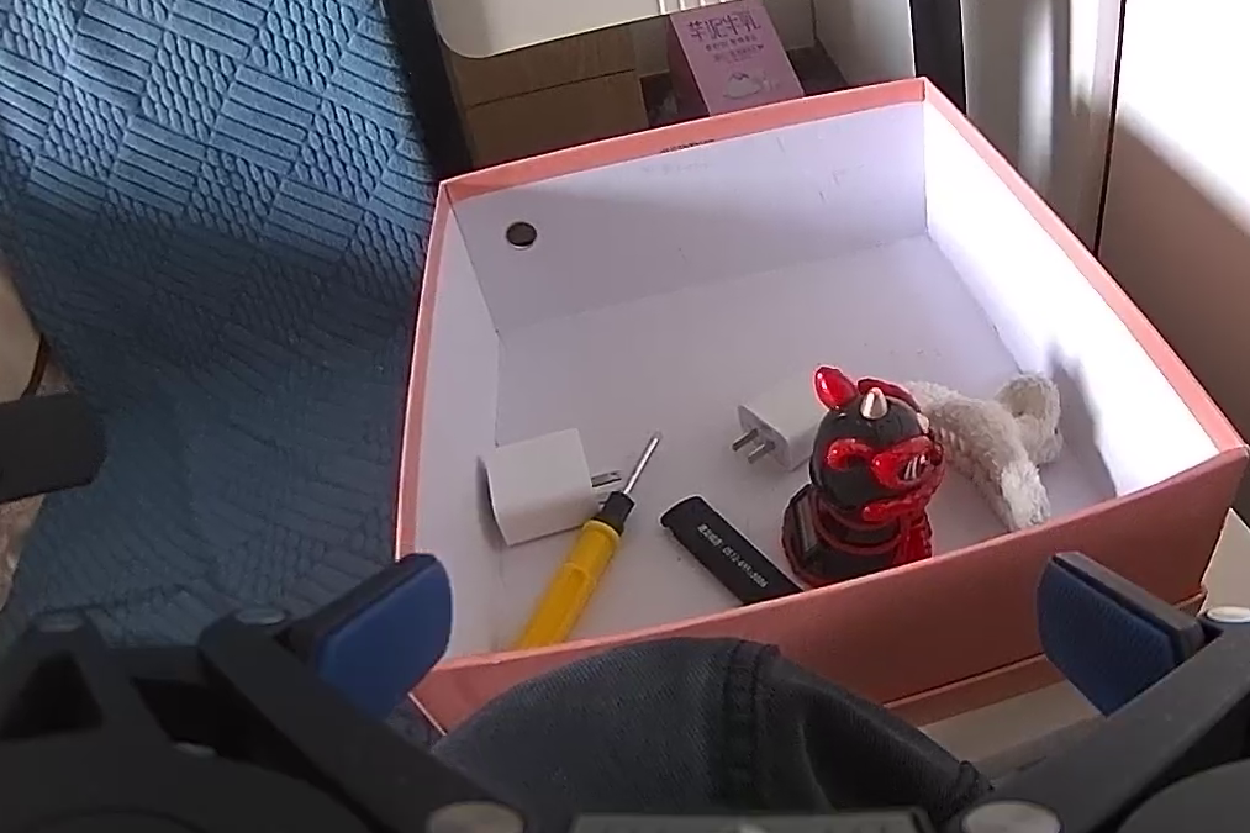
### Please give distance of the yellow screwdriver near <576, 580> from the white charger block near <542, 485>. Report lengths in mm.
49 mm.

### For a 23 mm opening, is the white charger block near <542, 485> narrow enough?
No.

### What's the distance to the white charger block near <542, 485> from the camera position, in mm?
428 mm.

